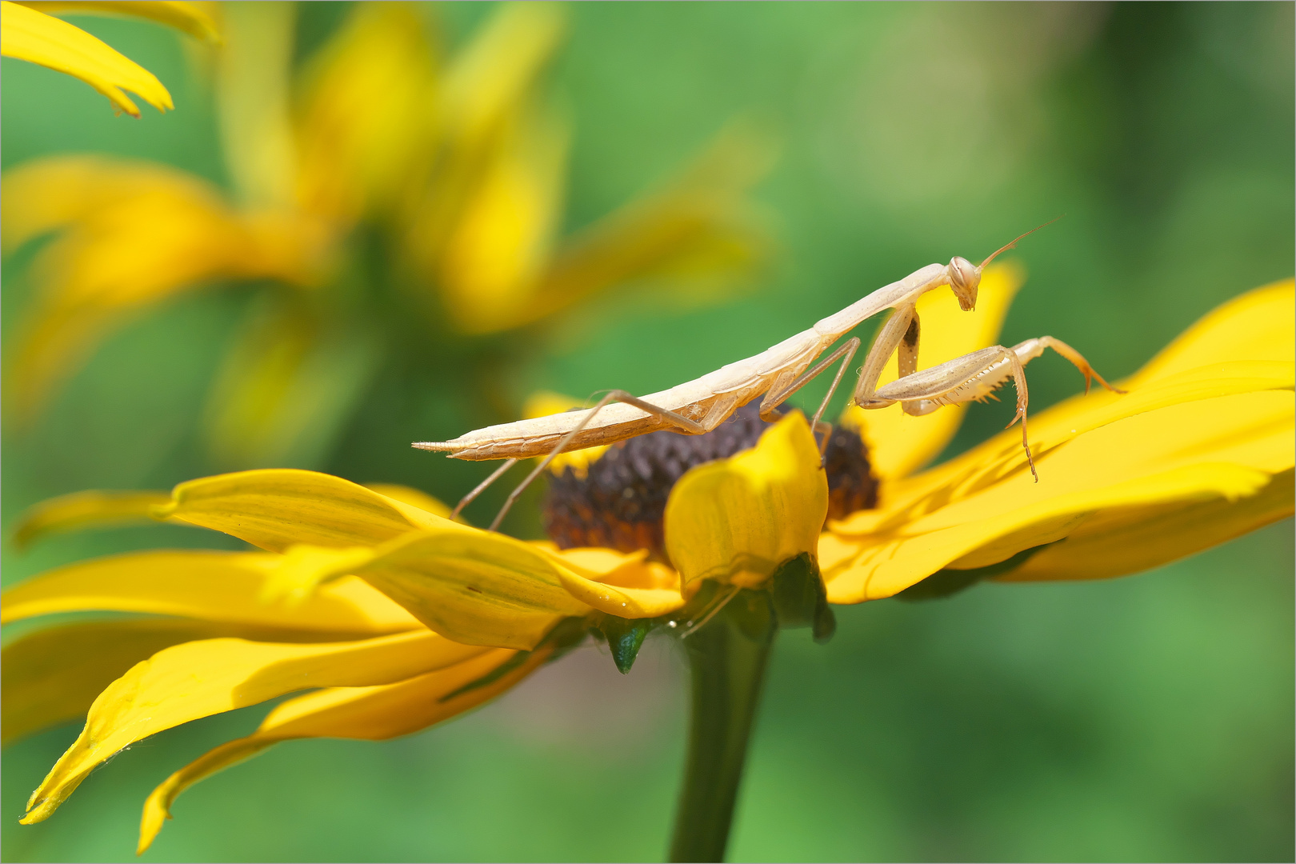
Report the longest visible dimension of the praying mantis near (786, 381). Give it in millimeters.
40
